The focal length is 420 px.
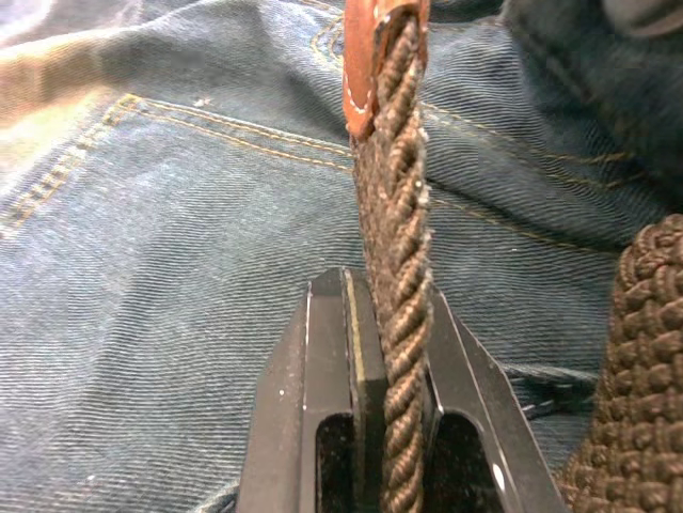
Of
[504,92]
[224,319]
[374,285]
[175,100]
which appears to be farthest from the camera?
[175,100]

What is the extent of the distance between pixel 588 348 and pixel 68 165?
171 millimetres

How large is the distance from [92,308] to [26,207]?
54 millimetres

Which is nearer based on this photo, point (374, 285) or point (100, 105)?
point (374, 285)

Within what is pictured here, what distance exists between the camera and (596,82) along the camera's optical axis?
0.107m

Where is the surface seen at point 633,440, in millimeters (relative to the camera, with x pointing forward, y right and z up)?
(67, 47, -30)

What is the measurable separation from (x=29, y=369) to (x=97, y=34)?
134 mm

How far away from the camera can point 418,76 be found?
2.24 inches

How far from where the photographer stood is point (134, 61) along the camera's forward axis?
0.540 feet

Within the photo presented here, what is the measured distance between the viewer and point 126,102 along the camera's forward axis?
0.528 feet

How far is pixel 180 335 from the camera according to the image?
0.105 meters

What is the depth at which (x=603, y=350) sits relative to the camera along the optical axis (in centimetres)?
9.1

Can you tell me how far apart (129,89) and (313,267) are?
0.115 meters

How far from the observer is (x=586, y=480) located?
7.2 cm

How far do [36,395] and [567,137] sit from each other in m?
0.153

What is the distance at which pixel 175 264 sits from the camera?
0.389ft

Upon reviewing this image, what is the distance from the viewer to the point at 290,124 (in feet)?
0.461

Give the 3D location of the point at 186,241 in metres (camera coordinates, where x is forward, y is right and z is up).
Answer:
(0.123, -0.045, 0.004)

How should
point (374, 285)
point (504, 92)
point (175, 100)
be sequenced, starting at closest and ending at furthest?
point (374, 285) → point (504, 92) → point (175, 100)

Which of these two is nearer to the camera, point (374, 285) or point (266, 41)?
point (374, 285)

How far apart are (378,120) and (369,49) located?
0.010 m

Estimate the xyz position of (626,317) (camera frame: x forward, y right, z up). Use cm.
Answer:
(7.6, 5.2, -1.1)
